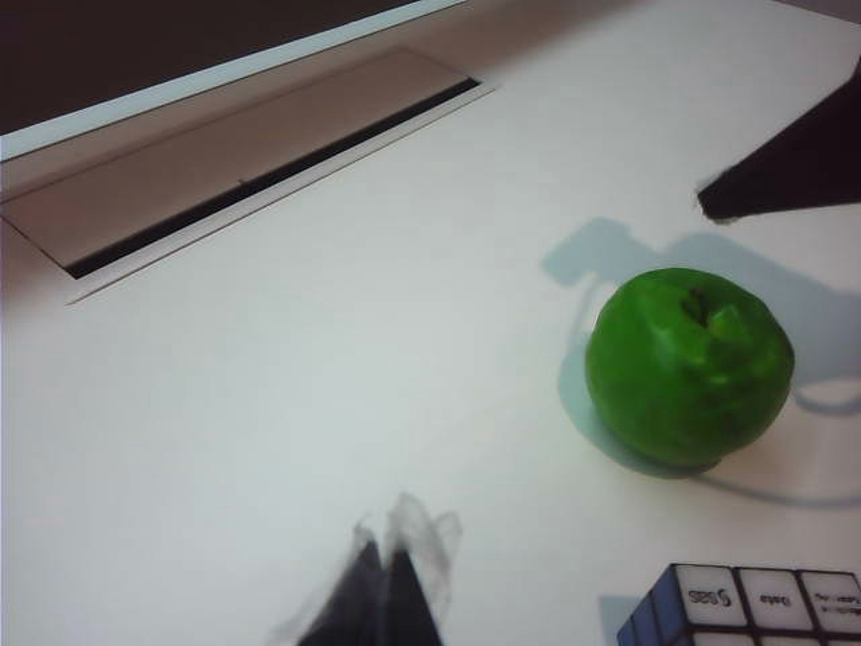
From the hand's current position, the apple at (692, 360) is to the right.
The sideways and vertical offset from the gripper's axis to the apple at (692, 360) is 0.100 meters to the right and 0.042 meters down.
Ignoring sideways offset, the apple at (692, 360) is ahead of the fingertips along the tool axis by 0.128 meters.
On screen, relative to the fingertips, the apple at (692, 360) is higher.
